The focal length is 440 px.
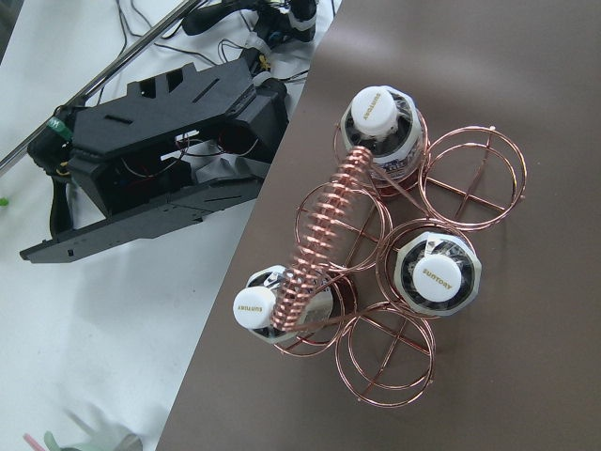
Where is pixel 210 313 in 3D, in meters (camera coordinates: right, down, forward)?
(-0.117, 0.111, 0.569)

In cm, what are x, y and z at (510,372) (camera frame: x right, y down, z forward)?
(21.8, 15.1, 45.5)

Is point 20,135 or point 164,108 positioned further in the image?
point 20,135

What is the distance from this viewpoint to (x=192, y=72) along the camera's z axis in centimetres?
61.0

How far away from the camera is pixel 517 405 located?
450mm

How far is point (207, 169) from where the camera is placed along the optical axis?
0.67m

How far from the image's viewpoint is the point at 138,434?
71.0 cm

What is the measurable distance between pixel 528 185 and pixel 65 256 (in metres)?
0.66

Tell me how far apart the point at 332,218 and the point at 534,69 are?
1.165ft

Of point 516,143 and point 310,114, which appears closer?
point 516,143

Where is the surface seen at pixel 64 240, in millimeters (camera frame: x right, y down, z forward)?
(-330, 17, 608)

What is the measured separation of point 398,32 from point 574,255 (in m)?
0.31

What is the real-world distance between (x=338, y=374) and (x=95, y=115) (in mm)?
462

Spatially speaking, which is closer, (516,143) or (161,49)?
(516,143)

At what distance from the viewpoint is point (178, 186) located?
0.67 meters

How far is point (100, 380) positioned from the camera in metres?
0.74

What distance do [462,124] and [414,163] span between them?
14.3 centimetres

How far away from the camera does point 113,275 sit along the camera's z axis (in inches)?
29.60

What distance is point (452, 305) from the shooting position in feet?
0.99

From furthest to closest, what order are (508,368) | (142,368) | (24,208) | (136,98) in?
(24,208) → (142,368) → (136,98) → (508,368)

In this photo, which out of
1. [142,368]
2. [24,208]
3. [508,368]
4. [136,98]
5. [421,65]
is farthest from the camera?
[24,208]

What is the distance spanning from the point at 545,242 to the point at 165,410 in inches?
23.51

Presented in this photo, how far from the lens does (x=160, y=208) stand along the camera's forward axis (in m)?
0.56
